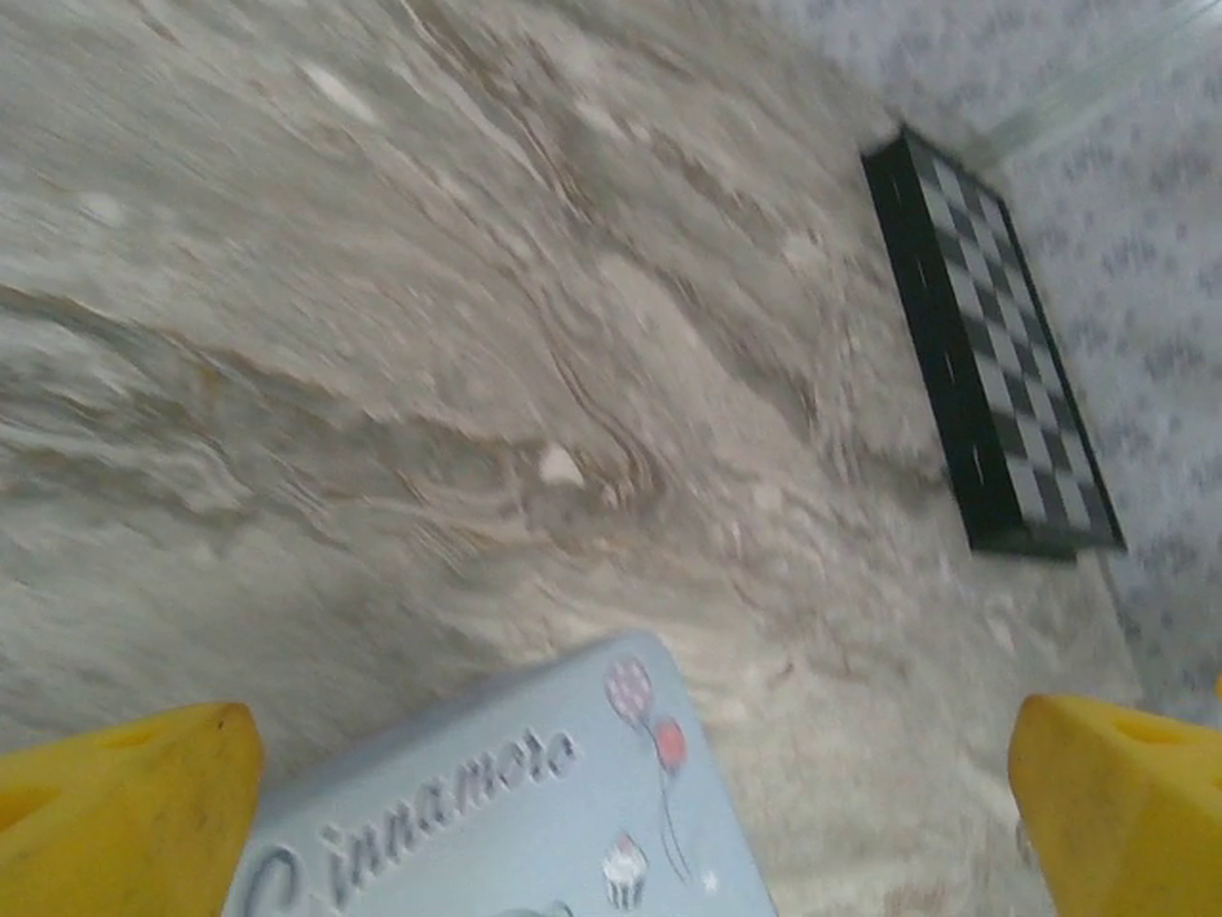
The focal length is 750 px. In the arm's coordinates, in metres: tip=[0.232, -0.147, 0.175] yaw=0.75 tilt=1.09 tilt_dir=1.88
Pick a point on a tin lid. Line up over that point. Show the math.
Tin lid: pixel (516, 803)
Spot straight below the gripper: (364, 784)
Gap right in the image ≈ 0.037 m
Gap up in the image ≈ -0.003 m
Image right, in the arm's axes = (cos(yaw), sin(yaw)) = (cos(0.75), sin(0.75)) = (0.732, 0.682)
Image up, in the arm's axes = (-sin(yaw), cos(yaw)) = (-0.682, 0.732)
Move = gap right × image right + gap up × image up = 0.037 × (0.732, 0.682) + (-0.003) × (-0.682, 0.732) = (0.029, 0.023) m
Goal = tip + move = (0.232, -0.147) + (0.029, 0.023) = (0.261, -0.124) m
Distance to move = √(0.029² + 0.023²) = 0.037 m
Already lined up (within 0.02 m)? 0.037 ≥ 0.02, so no
